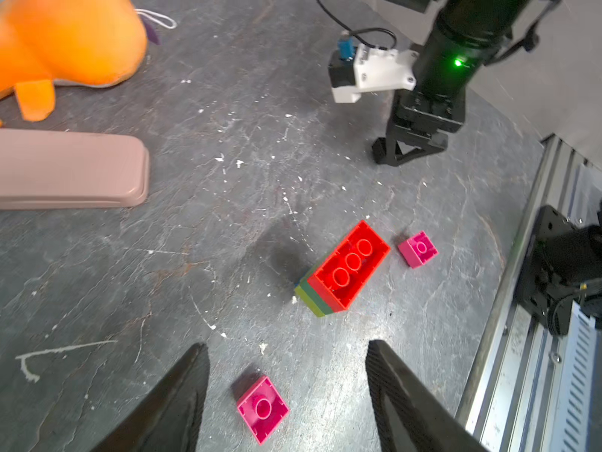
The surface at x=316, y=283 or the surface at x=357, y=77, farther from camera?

surface at x=357, y=77

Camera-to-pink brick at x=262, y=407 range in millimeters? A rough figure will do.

209

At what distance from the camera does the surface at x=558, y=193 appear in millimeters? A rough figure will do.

472

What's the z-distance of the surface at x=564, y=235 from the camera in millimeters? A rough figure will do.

368

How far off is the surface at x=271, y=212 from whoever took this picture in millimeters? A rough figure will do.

297

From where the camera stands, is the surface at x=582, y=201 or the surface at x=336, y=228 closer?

surface at x=336, y=228

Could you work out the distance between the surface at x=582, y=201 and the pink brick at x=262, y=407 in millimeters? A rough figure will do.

628

